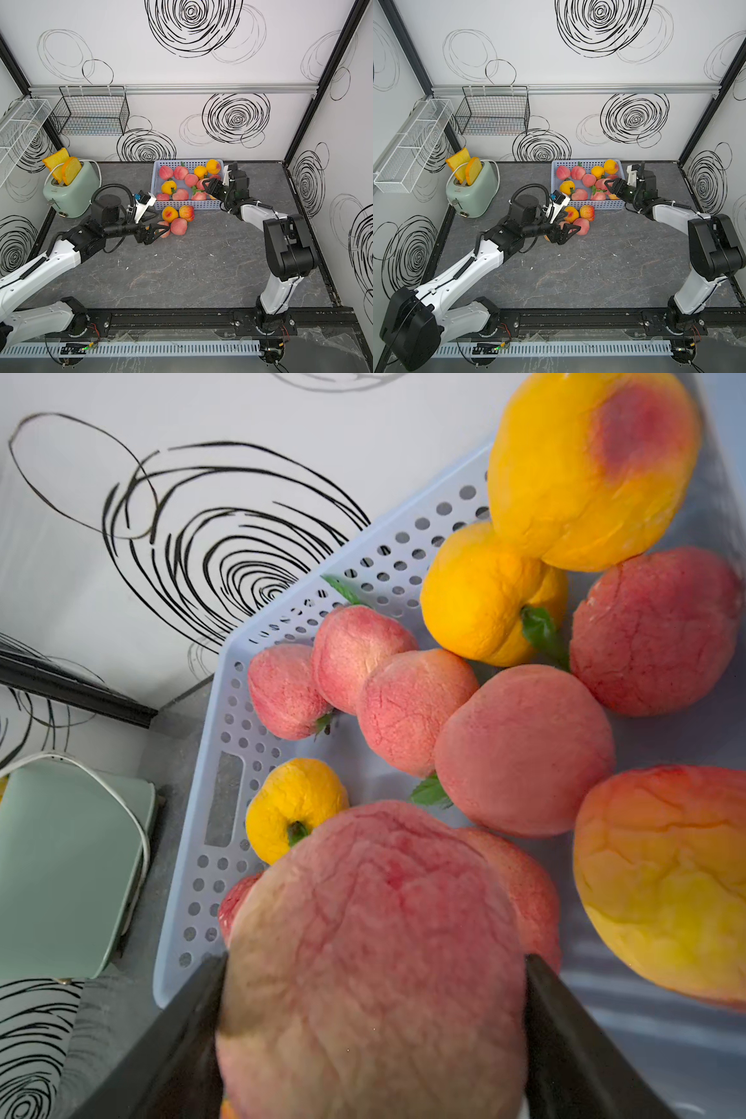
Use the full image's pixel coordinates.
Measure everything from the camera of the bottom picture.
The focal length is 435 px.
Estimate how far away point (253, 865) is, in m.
0.34
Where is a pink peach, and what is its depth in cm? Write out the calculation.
Location: (369, 881)
Edge pixels: (228, 959), (523, 959)
Apparent size = 523 − 228 = 295 px
Physical size ≈ 5.7 cm
Distance = focal length × physical size ÷ apparent size = 435 × 5.7 ÷ 295 = 8.4 cm
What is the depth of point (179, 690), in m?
0.72
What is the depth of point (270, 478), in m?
0.37
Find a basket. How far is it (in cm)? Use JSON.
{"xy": [275, 610], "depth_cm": 32.3}
